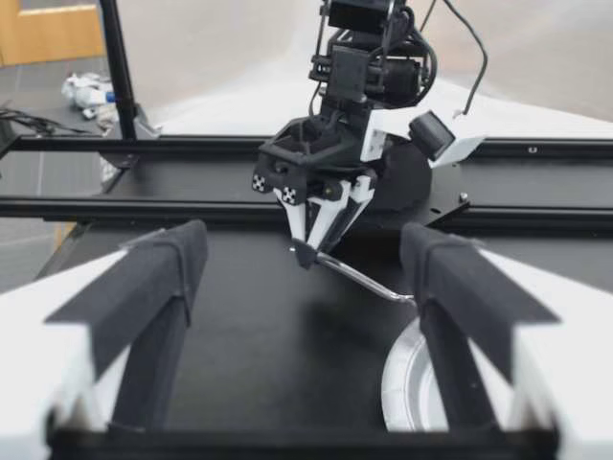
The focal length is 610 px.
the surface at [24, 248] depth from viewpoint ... 192.5 cm.
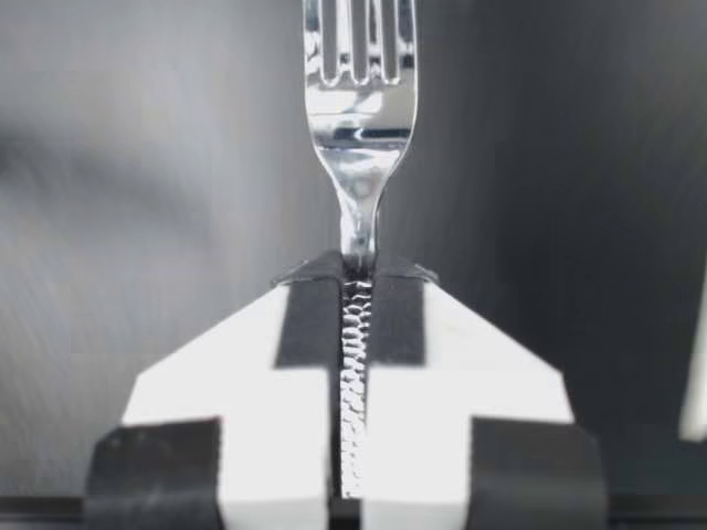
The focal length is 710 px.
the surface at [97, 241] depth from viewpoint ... 25.1 cm.
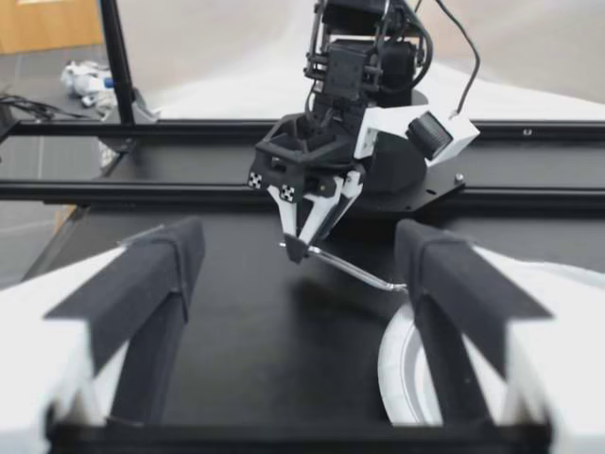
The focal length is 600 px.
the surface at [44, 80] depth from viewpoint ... 299.8 cm.
